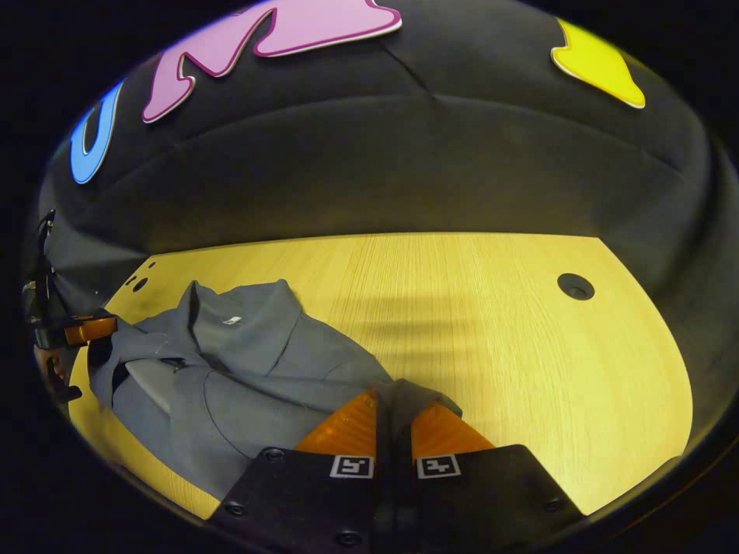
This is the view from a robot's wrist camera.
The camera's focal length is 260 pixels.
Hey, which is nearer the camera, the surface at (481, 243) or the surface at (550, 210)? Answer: Pretty sure it's the surface at (550, 210).
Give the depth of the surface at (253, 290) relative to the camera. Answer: The camera is 30.6 cm from the surface at (253, 290).
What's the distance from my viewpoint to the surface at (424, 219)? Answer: I'd say 33.2 cm.
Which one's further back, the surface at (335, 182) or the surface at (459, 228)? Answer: The surface at (459, 228) is further.
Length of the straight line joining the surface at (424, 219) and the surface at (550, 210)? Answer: Close to 18.7 cm.
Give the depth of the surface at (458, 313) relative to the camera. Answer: Depth: 25.2 cm.
